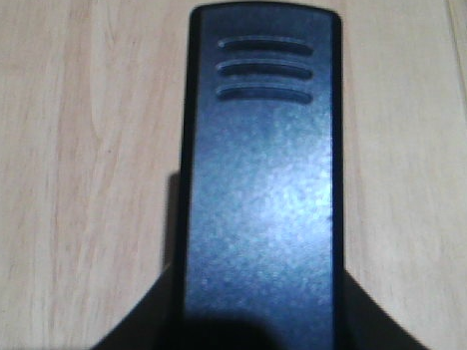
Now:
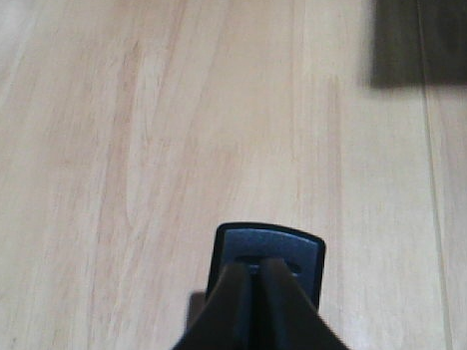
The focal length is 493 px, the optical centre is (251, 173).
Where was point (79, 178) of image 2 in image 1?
[30, 86]
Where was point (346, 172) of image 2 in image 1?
[358, 65]
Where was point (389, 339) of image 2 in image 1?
[424, 251]
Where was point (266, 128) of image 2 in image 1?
hidden
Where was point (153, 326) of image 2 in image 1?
[135, 252]
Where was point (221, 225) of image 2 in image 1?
moved
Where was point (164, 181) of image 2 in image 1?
[137, 85]
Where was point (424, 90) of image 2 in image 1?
out of view
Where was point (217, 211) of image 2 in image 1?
hidden
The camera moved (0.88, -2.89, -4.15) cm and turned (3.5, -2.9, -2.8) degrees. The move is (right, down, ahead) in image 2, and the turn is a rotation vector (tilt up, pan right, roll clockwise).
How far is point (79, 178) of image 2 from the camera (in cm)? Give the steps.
In image 1: (30, 86)
Lens distortion: small
With the camera's turn undone = (30, 86) rotated by (-3.5, 2.9, 2.8) degrees = (65, 108)
Parallax in y = 108 - 178 = -70 px
Pixels from centre = 108 - 173 = -65 px
Depth = (focal length · move down - pixels from centre · move ahead) / parallax = (493 · (-2.89) - (-65) · (-4.15)) / (-70) = (-1424.77 - 269.75) / (-70) = -1694.52 / (-70) = 24.2 cm
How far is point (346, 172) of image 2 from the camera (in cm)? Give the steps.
In image 1: (358, 65)
Lens distortion: small
With the camera's turn undone = (358, 65) rotated by (-3.5, 2.9, 2.8) degrees = (388, 101)
Parallax in y = 101 - 172 = -71 px
Pixels from centre = 101 - 173 = -72 px
Depth = (focal length · move down - pixels from centre · move ahead) / parallax = (493 · (-2.89) - (-72) · (-4.15)) / (-71) = (-1424.77 - 298.8) / (-71) = -1723.57 / (-71) = 24.3 cm
